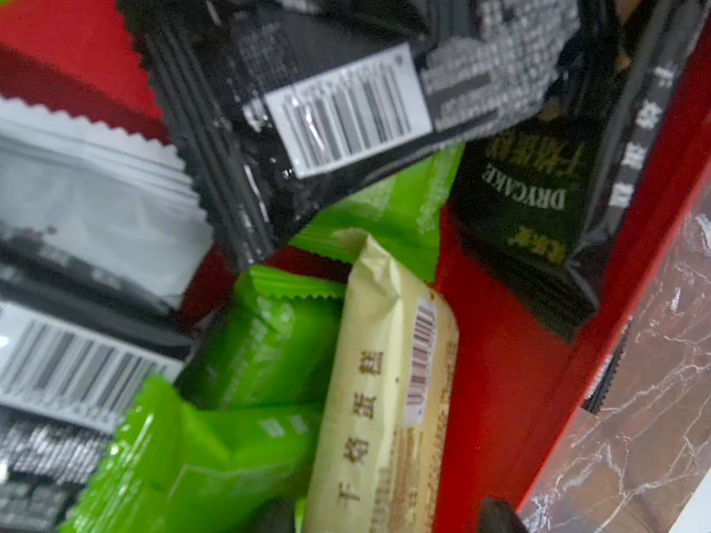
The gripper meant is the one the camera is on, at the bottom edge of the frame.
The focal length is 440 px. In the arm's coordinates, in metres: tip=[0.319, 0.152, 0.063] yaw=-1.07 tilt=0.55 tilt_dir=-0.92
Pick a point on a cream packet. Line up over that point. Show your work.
Cream packet: at (381, 429)
Spot straight below the gripper: (387, 522)
Offset right in the picture: about -0.001 m
Offset up in the picture: about 0.022 m
Picture right, in the arm's axes = (cos(yaw), sin(yaw)) = (cos(-1.07), sin(-1.07)) = (0.480, -0.877)
Picture up, in the arm's axes = (-sin(yaw), cos(yaw)) = (0.877, 0.480)
Move = offset right * picture right + offset up * picture up = -0.001 * (0.480, -0.877) + 0.022 * (0.877, 0.480) = (0.019, 0.011) m
Target = tip + move = (0.319, 0.152) + (0.019, 0.011) = (0.338, 0.163) m
Distance to move = sqrt(0.019^2 + 0.011^2) = 0.022 m
Lined up before the move (within 0.02 m)? 0.022 >= 0.02, so no
